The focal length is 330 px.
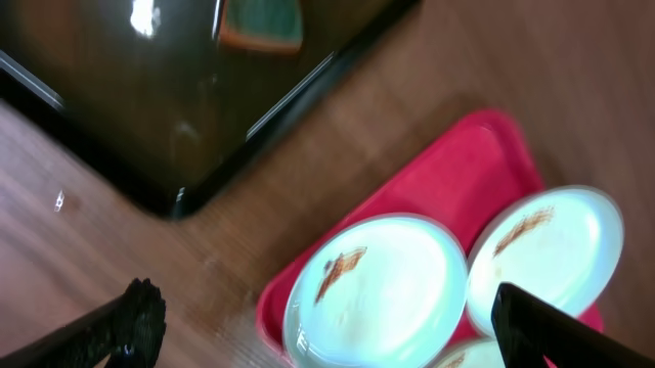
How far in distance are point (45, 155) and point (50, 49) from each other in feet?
0.22

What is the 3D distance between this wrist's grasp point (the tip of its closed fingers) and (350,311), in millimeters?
242

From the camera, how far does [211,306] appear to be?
28.0 cm

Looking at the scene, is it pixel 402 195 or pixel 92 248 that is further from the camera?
pixel 402 195

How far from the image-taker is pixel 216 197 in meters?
0.26

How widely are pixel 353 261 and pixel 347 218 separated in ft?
0.15

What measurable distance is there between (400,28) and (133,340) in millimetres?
270

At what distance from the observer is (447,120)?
0.30 meters

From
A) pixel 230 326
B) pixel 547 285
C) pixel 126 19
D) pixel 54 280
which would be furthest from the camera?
pixel 547 285

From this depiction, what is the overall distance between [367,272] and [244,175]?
0.15m

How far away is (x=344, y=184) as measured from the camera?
0.29 meters

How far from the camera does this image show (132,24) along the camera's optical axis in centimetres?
21.0

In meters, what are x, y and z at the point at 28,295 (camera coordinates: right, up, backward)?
(-0.216, -0.080, -0.237)

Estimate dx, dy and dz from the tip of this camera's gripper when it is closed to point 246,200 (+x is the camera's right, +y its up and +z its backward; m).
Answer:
(-0.064, 0.021, -0.169)

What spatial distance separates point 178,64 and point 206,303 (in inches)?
7.42

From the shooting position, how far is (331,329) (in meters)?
0.32

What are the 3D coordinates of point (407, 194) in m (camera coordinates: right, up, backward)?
(0.073, -0.009, -0.306)

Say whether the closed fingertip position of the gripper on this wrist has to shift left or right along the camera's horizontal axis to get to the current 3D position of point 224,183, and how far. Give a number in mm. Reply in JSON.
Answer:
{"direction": "left", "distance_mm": 78}

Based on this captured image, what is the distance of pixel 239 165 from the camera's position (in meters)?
0.25

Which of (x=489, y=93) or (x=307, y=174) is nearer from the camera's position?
(x=307, y=174)

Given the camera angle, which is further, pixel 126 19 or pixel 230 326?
pixel 230 326

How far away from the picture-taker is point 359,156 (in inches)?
11.17

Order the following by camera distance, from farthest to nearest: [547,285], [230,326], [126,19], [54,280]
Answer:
[547,285], [230,326], [54,280], [126,19]

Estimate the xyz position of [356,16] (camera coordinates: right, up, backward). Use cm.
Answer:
(2.2, 12.8, -25.1)

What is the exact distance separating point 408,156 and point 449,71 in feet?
0.27

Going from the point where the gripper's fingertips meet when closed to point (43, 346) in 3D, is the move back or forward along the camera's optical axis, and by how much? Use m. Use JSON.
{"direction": "back", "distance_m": 0.034}

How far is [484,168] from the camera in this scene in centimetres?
32.3
